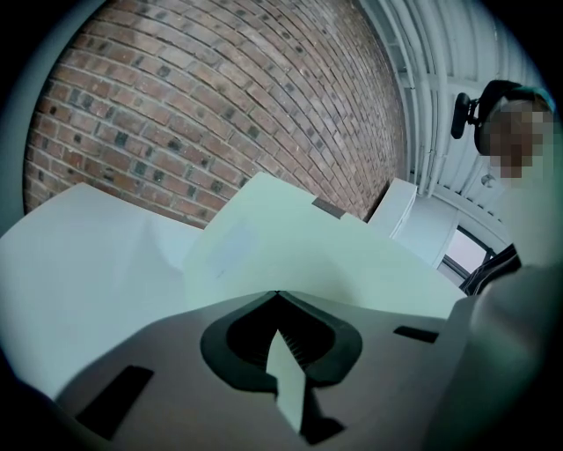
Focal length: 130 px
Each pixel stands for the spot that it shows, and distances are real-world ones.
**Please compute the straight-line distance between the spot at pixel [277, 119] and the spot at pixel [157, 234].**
Roughly 55 cm in a straight line.

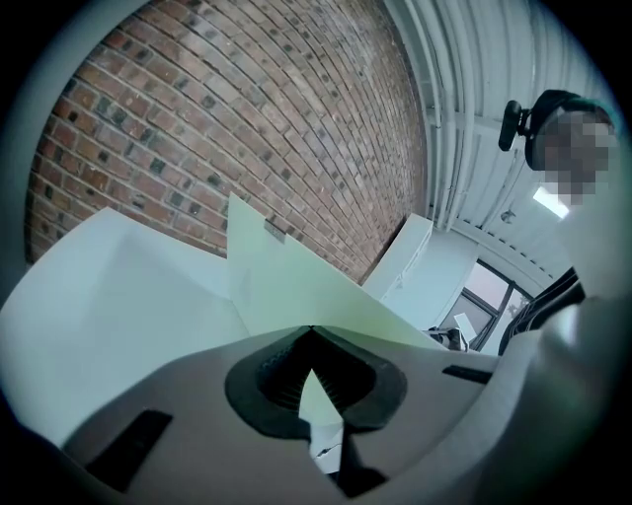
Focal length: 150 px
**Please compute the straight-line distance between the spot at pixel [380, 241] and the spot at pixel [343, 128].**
Roughly 109 cm in a straight line.

